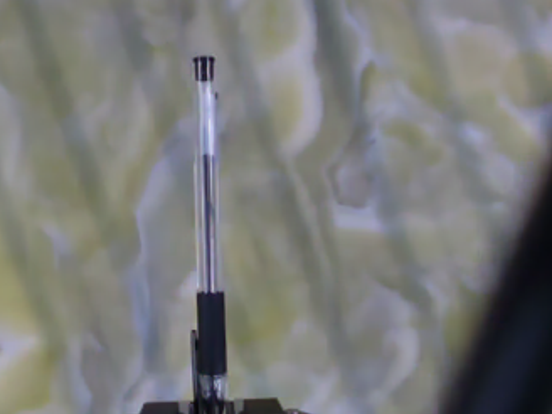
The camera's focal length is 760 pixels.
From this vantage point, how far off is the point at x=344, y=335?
I'd estimate 34.2 centimeters.
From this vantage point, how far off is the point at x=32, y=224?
I'd estimate 32.8 centimeters.
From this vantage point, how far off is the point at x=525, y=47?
I'd estimate 34.2 centimeters.
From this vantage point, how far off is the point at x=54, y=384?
I'd estimate 33.2 centimeters.
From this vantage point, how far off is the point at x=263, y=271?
I'd estimate 33.8 centimeters.
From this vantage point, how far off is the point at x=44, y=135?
I'd estimate 32.6 centimeters.
